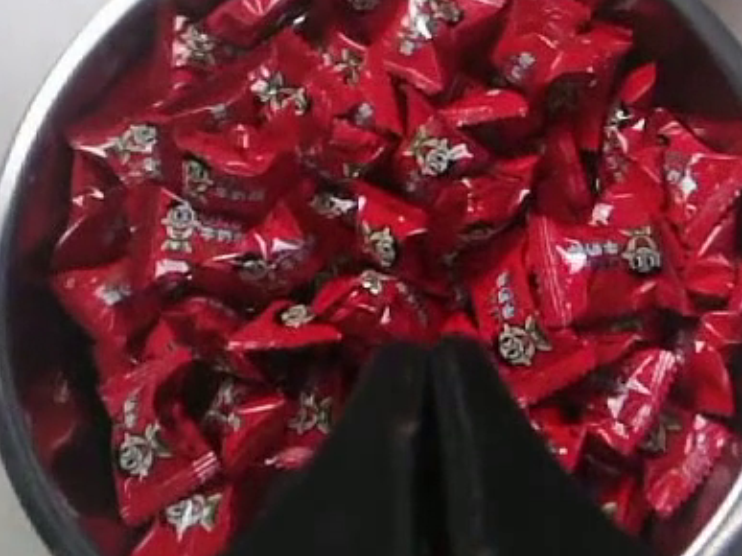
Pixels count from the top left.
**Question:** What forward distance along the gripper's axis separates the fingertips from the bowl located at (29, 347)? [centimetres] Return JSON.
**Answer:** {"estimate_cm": 13.9}

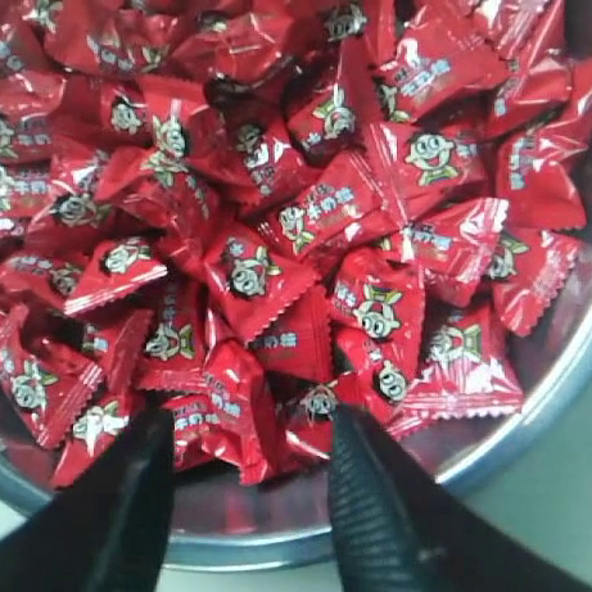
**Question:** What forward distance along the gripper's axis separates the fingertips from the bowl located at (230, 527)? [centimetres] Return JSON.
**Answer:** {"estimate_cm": 3.0}

